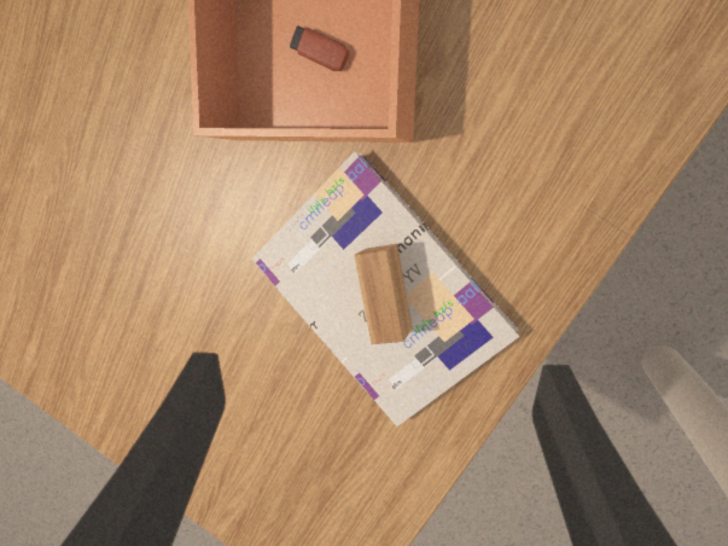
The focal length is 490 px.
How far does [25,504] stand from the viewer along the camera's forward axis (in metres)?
2.030

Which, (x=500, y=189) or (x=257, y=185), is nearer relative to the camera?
(x=500, y=189)

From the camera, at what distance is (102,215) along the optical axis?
521 millimetres

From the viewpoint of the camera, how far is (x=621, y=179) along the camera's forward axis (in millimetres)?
375

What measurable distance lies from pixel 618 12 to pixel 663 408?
119.3 cm

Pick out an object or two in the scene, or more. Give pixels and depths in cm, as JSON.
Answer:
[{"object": "book", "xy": [431, 285], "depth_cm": 41.4}, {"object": "bin", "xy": [295, 86], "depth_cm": 43.1}, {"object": "plug", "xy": [319, 48], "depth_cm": 40.7}, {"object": "block", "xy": [384, 294], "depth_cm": 38.9}]

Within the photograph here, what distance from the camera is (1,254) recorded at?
573mm

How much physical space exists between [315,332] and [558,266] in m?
0.219

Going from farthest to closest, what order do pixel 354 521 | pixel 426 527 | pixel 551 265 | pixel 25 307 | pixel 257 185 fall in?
1. pixel 426 527
2. pixel 25 307
3. pixel 354 521
4. pixel 257 185
5. pixel 551 265

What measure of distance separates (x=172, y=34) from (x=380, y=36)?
0.663 feet

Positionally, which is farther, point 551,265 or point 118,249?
point 118,249

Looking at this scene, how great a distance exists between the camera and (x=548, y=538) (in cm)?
140.5

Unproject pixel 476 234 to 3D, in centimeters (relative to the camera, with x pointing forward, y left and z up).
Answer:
(41.4, -9.5, 3.2)

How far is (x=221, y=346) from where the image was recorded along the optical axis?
51.0 centimetres

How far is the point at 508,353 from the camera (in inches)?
16.73

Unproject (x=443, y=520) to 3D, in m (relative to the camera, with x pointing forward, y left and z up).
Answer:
(1.491, -0.243, -0.751)

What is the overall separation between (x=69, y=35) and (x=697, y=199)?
1252 mm

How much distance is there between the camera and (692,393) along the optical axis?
96.7 cm
